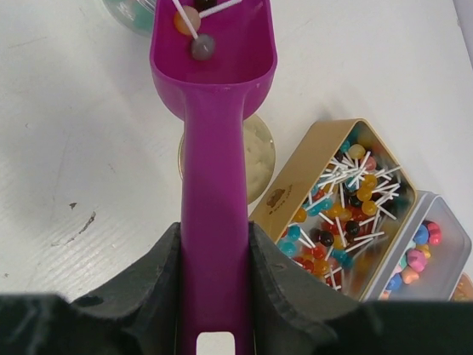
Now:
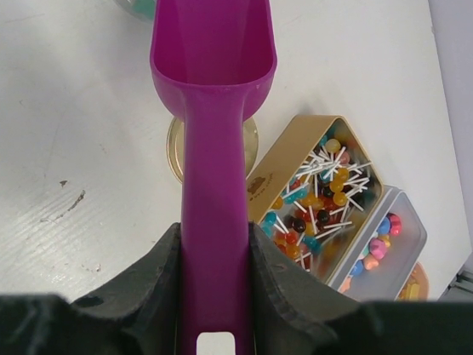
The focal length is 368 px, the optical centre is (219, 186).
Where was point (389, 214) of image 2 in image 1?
[425, 222]
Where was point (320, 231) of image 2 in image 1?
[350, 243]
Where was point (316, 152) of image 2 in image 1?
[339, 159]
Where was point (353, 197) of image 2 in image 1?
[384, 206]
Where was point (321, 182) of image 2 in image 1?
[348, 191]
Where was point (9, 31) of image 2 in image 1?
[12, 56]
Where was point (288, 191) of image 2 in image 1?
[311, 202]
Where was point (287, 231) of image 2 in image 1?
[313, 245]
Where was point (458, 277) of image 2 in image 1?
out of view
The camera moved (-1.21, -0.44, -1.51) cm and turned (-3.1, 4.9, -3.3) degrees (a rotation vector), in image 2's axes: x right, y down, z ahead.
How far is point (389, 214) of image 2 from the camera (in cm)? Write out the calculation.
In image 1: (425, 222)
Lens distortion: small
With the camera's turn undone = (425, 222) rotated by (3.1, -4.9, 3.3) degrees = (383, 211)
Disparity in x = 383 − 389 = -6 px, too small to triangulate
Depth ≈ 44.2 cm
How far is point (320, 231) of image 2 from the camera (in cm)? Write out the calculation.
In image 1: (350, 243)
Lens distortion: small
With the camera's turn undone = (350, 243) rotated by (3.1, -4.9, 3.3) degrees = (312, 228)
Disparity in x = 312 − 320 = -8 px, too small to triangulate
Depth ≈ 39.1 cm
